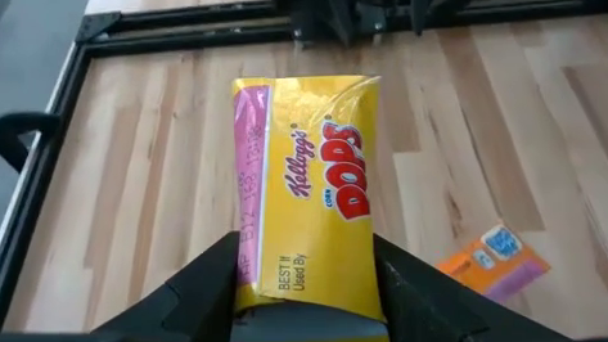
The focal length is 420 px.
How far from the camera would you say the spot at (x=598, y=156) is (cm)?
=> 47.0 cm
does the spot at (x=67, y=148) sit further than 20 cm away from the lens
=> Yes
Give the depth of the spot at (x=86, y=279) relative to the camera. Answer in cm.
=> 41.2 cm
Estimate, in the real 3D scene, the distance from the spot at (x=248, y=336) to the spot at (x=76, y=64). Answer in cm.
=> 61.4 cm
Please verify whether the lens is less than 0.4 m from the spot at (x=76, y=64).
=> No
